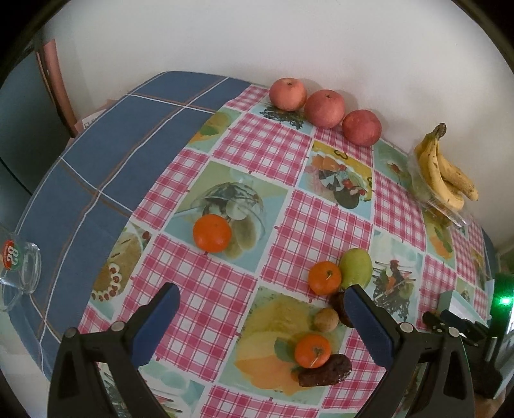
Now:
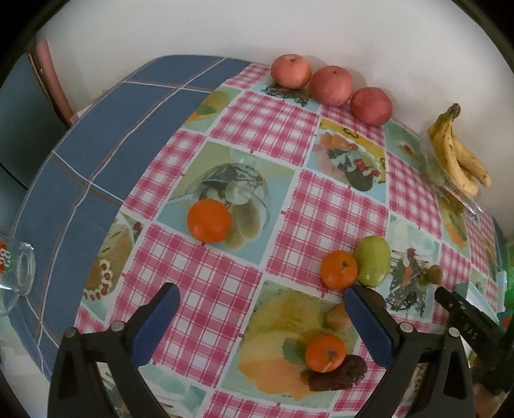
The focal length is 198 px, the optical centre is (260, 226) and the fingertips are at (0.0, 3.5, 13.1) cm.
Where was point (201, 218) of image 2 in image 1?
[205, 230]
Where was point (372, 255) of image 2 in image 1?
[354, 265]
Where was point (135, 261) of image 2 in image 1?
[143, 267]
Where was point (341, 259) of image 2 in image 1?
[326, 268]
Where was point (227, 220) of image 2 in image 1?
[228, 233]
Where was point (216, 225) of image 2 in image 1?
[218, 237]
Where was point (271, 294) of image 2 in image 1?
[265, 298]
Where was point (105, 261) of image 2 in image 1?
[114, 265]
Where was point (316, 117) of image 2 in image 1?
[310, 140]
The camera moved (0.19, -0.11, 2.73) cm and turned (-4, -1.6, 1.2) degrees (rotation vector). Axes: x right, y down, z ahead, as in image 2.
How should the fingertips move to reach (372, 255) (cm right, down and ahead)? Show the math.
Match in image 1: (354, 265)
Lens distortion: too large to triangulate
Depth ≈ 15.7 cm
Right of the camera ≈ 10.2 cm
Down from the camera ≈ 2.6 cm
Offset = (right, down, depth) − fingertips = (10.2, 2.6, 15.7) − (0.0, 3.5, 13.1) = (10.2, -0.9, 2.6) cm
If I closed now, would that point be between the fingertips? no
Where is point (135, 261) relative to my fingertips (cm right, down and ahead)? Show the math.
Match in image 1: (143, 267)
Lens distortion: too large to triangulate
Depth ≈ 16.2 cm
Right of the camera ≈ -12.2 cm
Down from the camera ≈ 3.5 cm
Offset = (right, down, depth) − fingertips = (-12.2, 3.5, 16.2) − (0.0, 3.5, 13.1) = (-12.2, 0.0, 3.1) cm
If I closed now, would that point be between the fingertips? no
